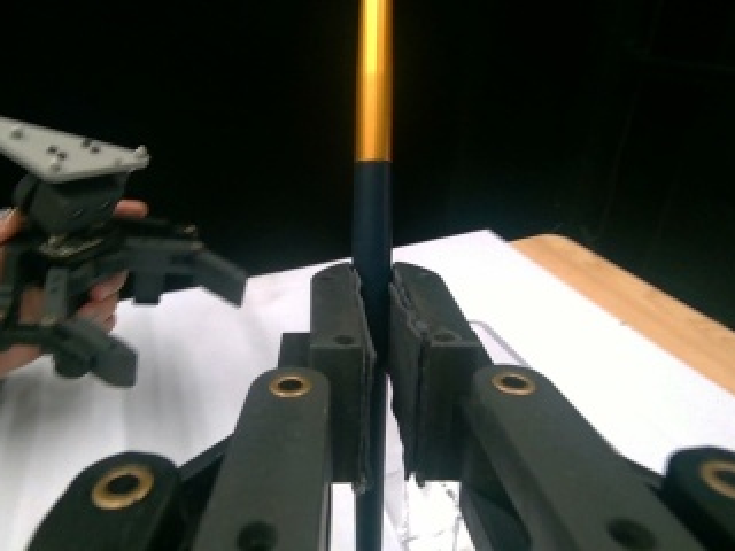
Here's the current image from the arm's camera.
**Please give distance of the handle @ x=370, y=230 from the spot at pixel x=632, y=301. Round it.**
49 centimeters

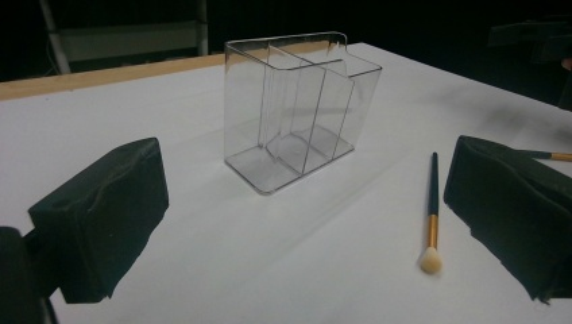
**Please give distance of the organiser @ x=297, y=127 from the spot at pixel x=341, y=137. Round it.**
7 centimeters

